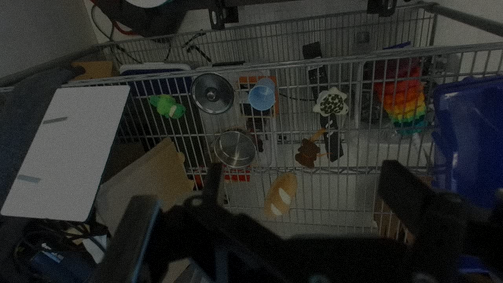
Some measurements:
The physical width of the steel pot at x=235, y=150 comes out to 91 millimetres.
